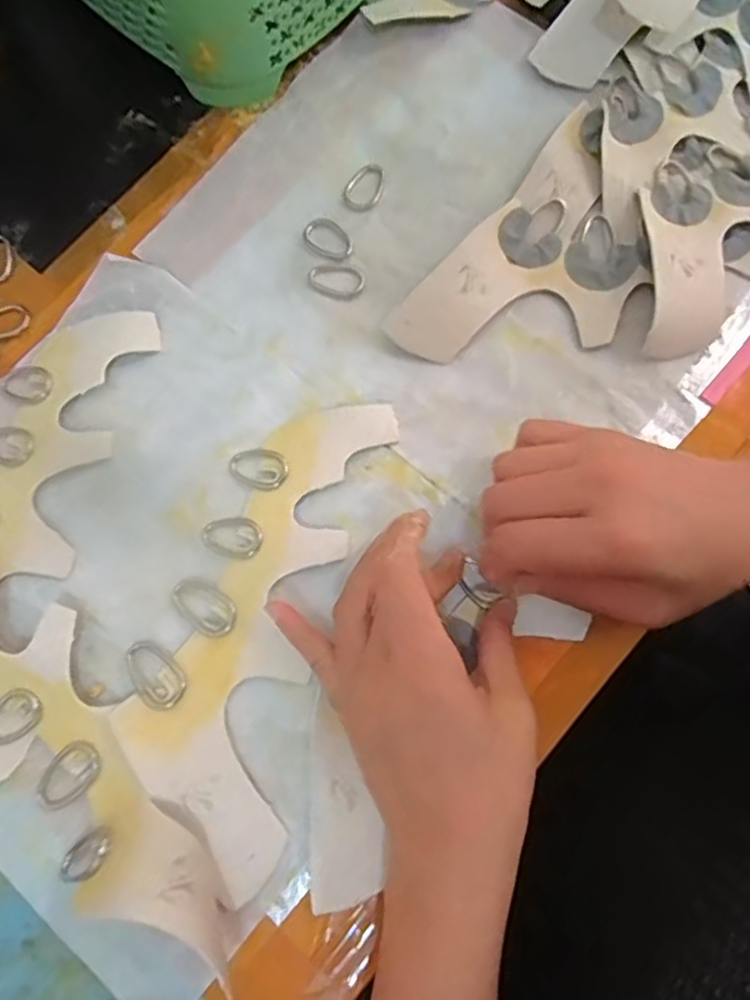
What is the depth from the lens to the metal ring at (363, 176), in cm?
36.8
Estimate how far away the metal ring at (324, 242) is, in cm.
36.0
